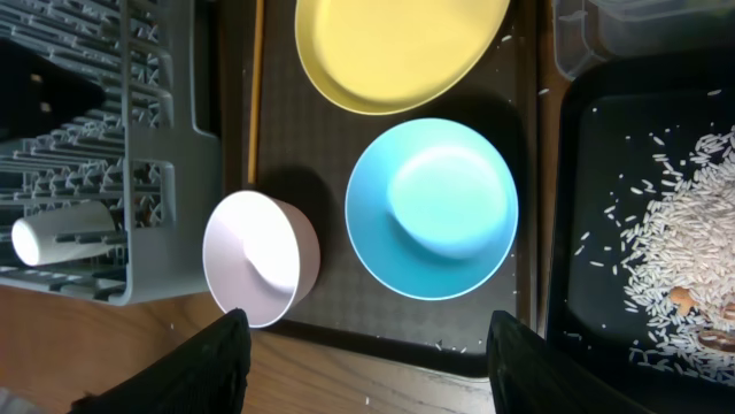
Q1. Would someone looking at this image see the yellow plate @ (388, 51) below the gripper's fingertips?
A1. no

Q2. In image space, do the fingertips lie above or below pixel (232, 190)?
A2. below

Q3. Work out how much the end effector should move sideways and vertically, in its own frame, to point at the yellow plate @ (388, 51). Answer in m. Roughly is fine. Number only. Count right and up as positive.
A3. +0.02, +0.06

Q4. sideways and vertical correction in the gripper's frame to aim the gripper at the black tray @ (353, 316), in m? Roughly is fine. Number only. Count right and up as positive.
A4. -0.01, -0.15

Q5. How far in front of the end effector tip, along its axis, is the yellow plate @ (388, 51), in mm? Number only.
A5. 259

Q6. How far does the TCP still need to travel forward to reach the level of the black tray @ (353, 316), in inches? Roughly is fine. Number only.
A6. 7

